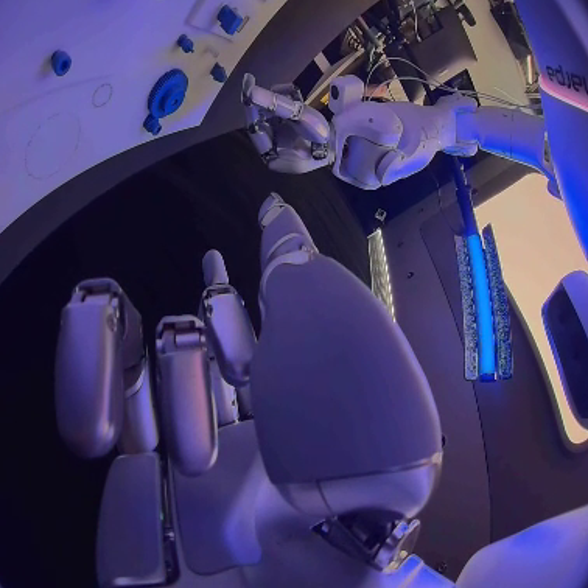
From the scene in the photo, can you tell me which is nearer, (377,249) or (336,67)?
(336,67)

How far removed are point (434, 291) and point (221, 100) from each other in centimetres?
197.5

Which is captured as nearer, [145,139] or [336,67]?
[145,139]

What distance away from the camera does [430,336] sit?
1.510 metres

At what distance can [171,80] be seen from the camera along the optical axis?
0.594ft

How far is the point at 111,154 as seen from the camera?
0.190m

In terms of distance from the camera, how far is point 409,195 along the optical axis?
2.534m

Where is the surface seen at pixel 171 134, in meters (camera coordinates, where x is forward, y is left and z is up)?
(0.316, 0.232, 0.251)

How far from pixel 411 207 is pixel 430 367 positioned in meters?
1.891

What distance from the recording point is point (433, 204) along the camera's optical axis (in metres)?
2.245

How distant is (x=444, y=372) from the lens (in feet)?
4.216

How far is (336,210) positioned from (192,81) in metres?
2.094

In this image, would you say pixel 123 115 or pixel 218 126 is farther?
pixel 218 126

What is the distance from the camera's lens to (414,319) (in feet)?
5.574

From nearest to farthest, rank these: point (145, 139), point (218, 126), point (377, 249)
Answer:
point (145, 139)
point (218, 126)
point (377, 249)

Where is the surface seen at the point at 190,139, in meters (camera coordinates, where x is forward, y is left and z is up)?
(0.402, 0.238, 0.295)

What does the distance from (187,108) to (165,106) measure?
0.099 meters

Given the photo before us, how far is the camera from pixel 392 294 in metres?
2.037

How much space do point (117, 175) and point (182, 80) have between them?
0.559ft

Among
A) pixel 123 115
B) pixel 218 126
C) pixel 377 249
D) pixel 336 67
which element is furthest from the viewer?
pixel 377 249

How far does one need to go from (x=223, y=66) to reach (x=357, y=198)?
9.016 ft

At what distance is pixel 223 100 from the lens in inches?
14.82

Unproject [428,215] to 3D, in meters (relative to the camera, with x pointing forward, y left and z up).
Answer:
(2.216, -1.658, 0.763)
